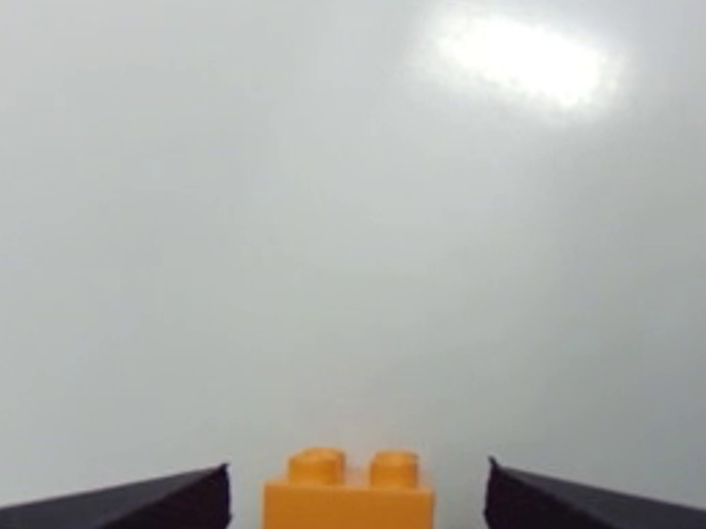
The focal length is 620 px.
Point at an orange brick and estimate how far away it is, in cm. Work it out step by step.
Location: (347, 522)
Edge pixels: (262, 515), (430, 521)
Size in pixels = sqrt((430 - 262)^2 + (521 - 515)^2) = 168 px
Real size ≈ 3.3 cm
Distance from the camera = focal length * real size / size in pixels = 620 * 3.3 / 168 = 12.2 cm
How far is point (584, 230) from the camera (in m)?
0.141
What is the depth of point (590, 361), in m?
0.137
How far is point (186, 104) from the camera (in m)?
0.156
